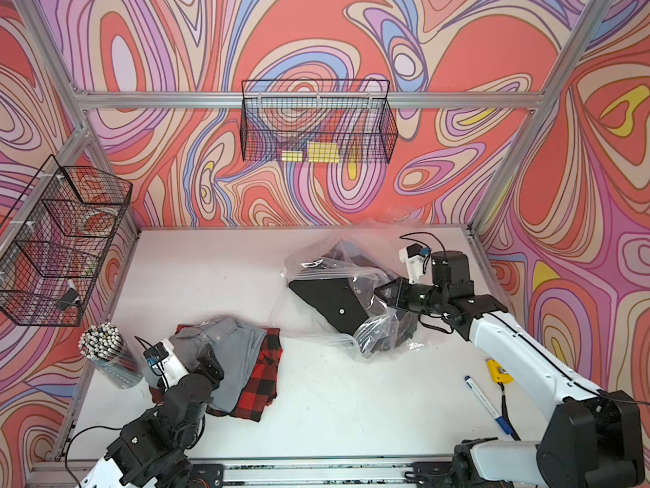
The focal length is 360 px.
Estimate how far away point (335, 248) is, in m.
1.111
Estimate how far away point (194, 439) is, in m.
0.608
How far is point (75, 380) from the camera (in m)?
0.939
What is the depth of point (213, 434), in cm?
84.4
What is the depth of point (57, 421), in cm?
85.6
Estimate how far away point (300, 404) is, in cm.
85.3
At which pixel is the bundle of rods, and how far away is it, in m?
(102, 345), 0.750 m
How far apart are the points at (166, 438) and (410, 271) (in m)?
0.561
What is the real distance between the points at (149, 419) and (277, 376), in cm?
36.1
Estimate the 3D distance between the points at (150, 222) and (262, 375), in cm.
70.2
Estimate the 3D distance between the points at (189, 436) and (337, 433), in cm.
36.9
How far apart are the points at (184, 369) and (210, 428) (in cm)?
25.5
